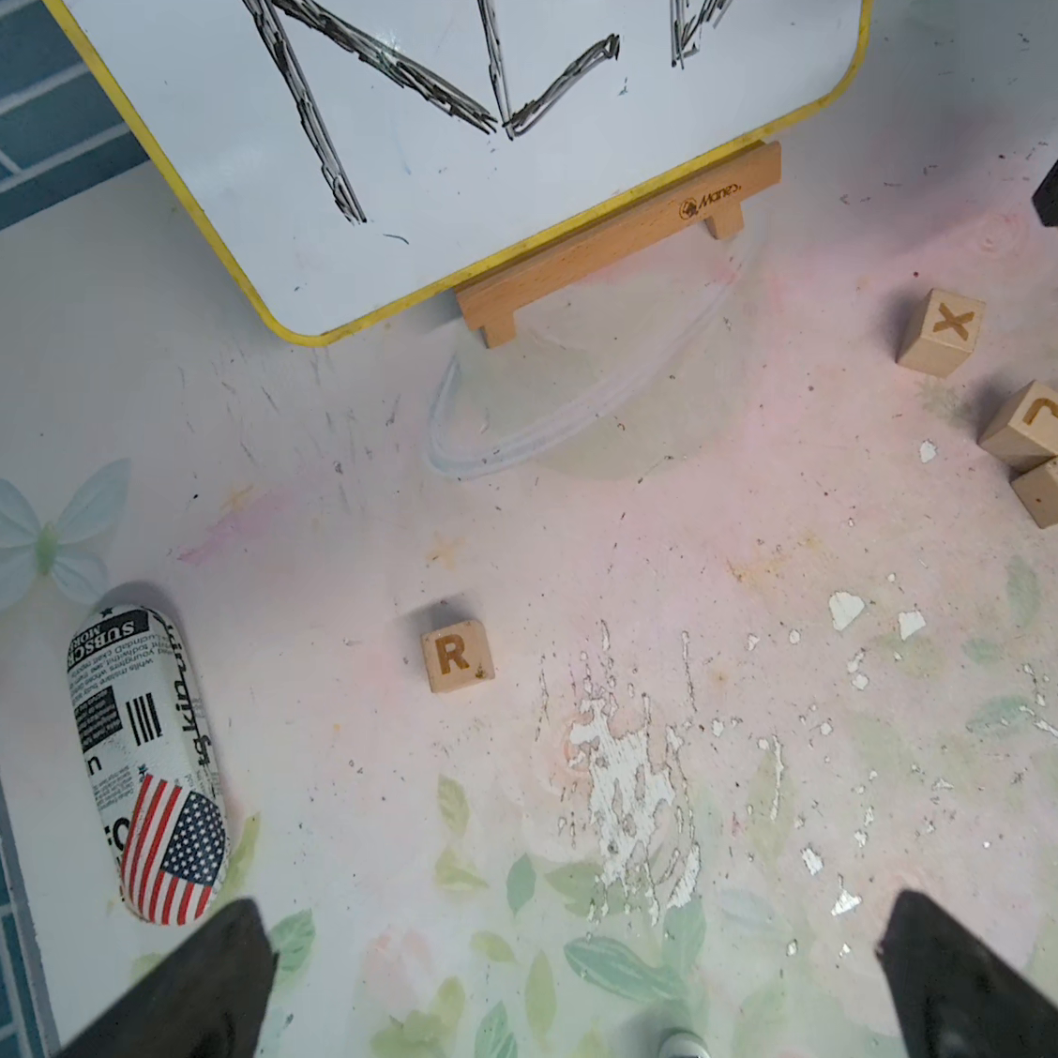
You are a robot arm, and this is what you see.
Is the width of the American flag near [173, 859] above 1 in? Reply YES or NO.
YES.

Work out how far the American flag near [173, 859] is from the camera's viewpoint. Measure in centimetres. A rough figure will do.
Approximately 32 cm.

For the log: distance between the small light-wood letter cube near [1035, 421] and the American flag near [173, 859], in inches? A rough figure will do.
Approximately 19 in.

